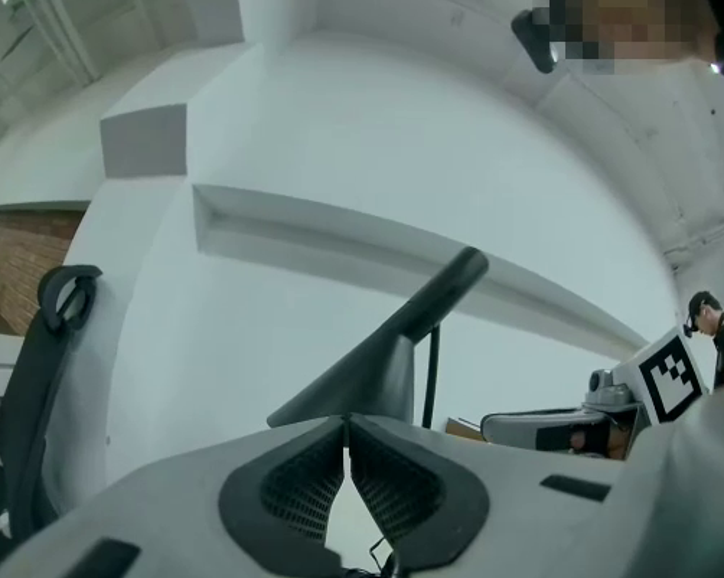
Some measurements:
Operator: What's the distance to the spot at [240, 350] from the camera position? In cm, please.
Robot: 53.2 cm
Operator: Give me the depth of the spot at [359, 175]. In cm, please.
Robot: 57.4 cm
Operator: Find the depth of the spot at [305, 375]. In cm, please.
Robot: 55.8 cm
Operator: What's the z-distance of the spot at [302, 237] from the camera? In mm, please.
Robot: 673 mm
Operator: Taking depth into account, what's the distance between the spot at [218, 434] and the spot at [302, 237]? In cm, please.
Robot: 64.7 cm
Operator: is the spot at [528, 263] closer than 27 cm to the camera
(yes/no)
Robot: no
